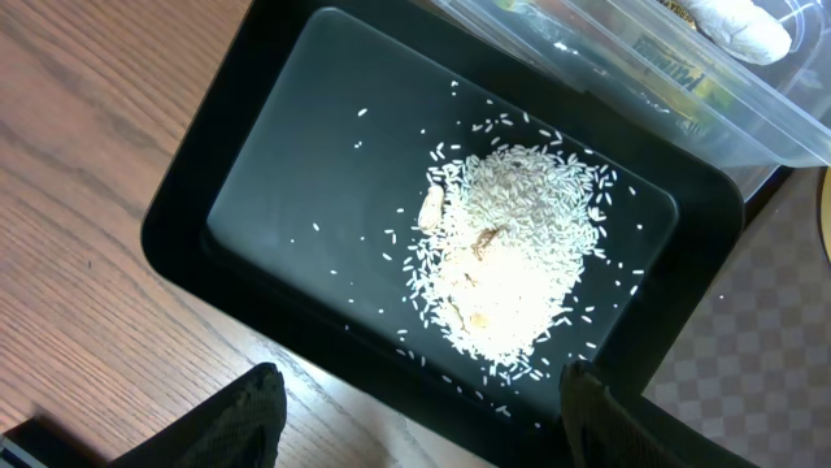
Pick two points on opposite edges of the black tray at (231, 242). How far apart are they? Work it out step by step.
Real span ~ 27.2 cm
Edge pixels: (209, 93), (667, 350)
Span in pixels = sqrt((667 - 209)**2 + (350 - 93)**2) = 525 px
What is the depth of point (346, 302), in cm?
25.8
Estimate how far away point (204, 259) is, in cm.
25.6
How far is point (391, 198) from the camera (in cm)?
25.2
